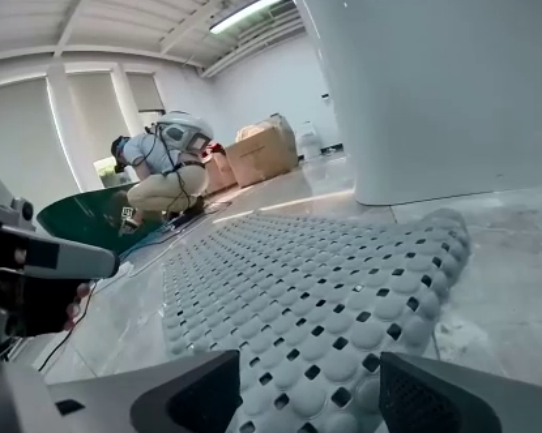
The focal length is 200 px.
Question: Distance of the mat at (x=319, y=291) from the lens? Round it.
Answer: 0.2 meters

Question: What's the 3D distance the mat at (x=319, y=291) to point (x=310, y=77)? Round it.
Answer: 4.5 meters

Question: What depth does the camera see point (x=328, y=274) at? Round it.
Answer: 0.2 meters

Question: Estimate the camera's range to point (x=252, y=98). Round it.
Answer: 4.2 meters

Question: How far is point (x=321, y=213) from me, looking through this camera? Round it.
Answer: 0.5 meters

